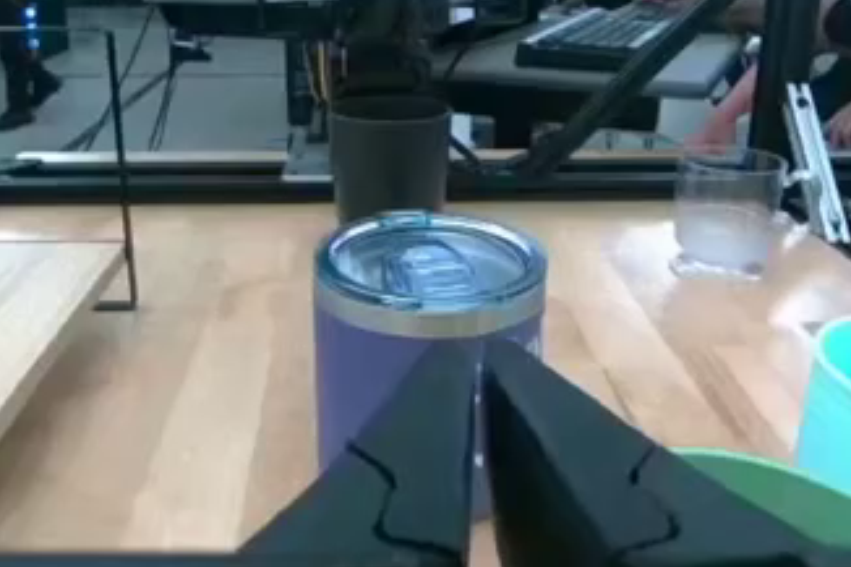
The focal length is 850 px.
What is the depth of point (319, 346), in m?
0.355
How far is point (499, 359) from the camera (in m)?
0.099
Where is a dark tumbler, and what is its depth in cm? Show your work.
Location: (387, 126)
Opposite edges: (332, 158), (447, 158)
Size in the image = 447 - 332 = 115 px
Actual size: about 6.9 cm
Distance = focal length * actual size / size in the image = 850 * 6.9 / 115 = 51.0 cm
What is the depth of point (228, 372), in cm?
47.7
